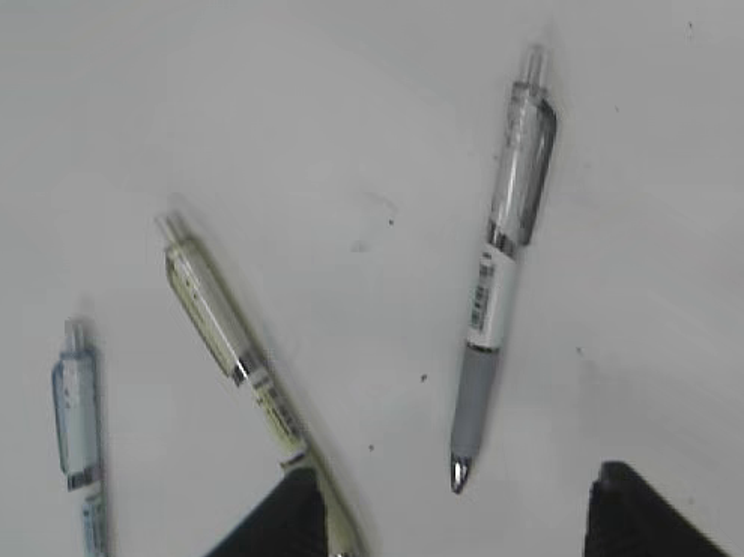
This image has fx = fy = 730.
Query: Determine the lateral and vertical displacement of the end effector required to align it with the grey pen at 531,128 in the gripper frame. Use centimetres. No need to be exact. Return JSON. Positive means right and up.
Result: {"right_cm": 3, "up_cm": 4}
